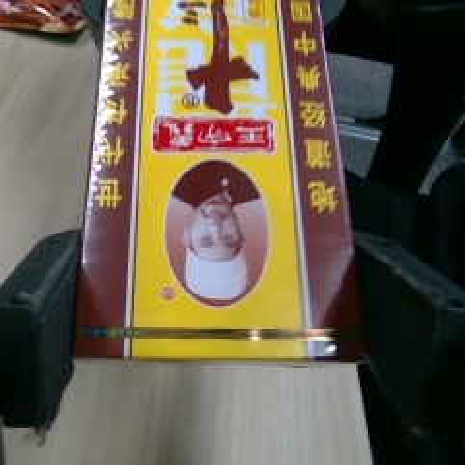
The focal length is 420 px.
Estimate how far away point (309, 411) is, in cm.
16.6
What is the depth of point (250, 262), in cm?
8.2
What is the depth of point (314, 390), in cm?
17.2
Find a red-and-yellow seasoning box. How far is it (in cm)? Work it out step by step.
Location: (217, 276)
Opposite edges: (90, 180), (341, 180)
Size in pixels = 341 - 90 = 251 px
Real size ≈ 5.3 cm
Distance = focal length · real size / size in pixels = 420 · 5.3 / 251 = 8.9 cm
